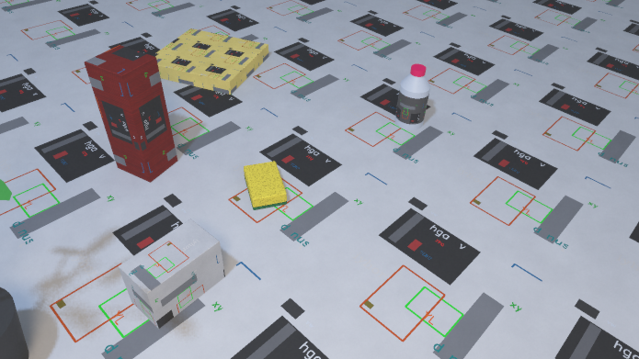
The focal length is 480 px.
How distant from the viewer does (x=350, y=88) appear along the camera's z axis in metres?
1.12

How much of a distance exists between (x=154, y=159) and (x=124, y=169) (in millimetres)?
73

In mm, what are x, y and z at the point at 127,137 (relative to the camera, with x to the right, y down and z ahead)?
(-321, -71, 805)

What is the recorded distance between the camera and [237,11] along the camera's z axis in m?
1.44

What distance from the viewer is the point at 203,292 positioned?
684mm

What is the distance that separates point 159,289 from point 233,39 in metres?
0.78

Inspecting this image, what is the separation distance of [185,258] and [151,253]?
0.151ft

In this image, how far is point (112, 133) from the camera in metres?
0.82

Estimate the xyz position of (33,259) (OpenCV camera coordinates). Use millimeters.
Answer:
(-424, 118, 724)

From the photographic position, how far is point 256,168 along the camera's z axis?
2.797ft

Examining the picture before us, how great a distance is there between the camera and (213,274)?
682mm

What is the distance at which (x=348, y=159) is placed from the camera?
92.3cm

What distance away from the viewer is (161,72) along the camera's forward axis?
1115 millimetres

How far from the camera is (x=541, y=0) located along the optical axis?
5.259ft

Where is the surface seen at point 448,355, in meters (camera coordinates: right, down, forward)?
(0.168, 0.231, 0.625)
